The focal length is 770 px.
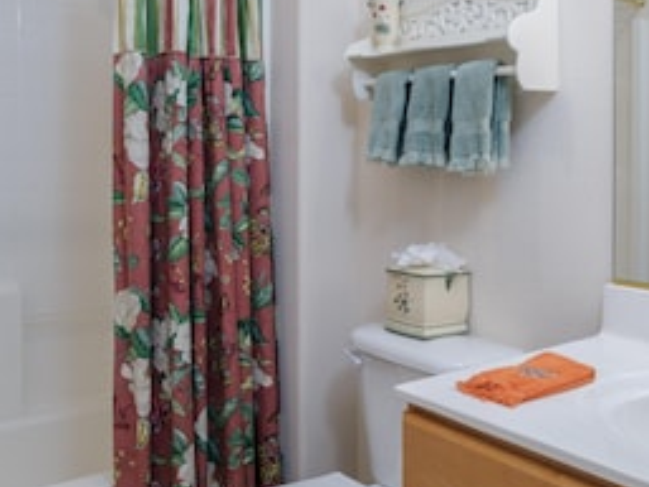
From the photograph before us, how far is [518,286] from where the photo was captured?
175 centimetres

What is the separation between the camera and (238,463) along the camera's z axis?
2136mm

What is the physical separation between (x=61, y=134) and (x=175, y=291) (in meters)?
1.00

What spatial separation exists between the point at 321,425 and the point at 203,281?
53cm

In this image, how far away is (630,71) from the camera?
4.77ft

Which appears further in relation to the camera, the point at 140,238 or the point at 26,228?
the point at 26,228

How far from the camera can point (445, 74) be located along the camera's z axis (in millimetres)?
1705

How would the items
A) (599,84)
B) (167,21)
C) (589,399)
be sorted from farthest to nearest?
(167,21) → (599,84) → (589,399)

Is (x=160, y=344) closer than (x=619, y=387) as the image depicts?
No

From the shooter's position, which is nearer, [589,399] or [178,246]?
[589,399]

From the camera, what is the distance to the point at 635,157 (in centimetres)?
147

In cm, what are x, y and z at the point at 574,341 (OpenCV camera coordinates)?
(52, 20, 161)

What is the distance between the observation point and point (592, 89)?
1526 millimetres

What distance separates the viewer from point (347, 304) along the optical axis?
7.24 ft

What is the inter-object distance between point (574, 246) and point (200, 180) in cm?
95

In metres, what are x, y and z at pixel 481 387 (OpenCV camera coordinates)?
(0.24, 0.22, 1.21)

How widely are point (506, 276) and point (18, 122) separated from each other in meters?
1.71

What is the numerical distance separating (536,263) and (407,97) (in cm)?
49

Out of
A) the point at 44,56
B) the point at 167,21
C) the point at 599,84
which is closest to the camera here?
the point at 599,84

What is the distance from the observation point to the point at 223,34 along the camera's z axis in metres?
2.01

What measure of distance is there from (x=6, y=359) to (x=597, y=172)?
76.4 inches

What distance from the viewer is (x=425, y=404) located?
122 centimetres

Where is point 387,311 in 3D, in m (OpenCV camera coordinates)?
(0.16, 0.16, 1.93)
